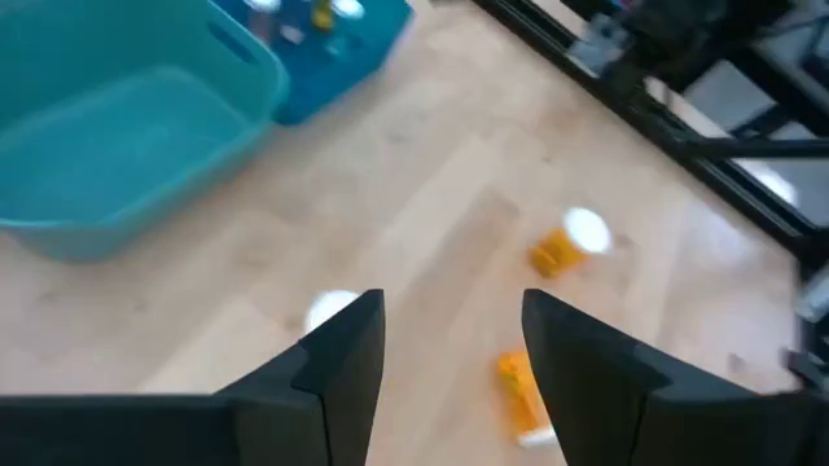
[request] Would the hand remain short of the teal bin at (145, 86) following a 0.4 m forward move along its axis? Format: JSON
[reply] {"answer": false}
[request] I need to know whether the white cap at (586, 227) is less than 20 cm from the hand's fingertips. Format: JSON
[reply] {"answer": false}
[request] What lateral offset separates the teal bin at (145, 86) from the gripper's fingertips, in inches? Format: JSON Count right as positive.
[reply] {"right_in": -9.4}
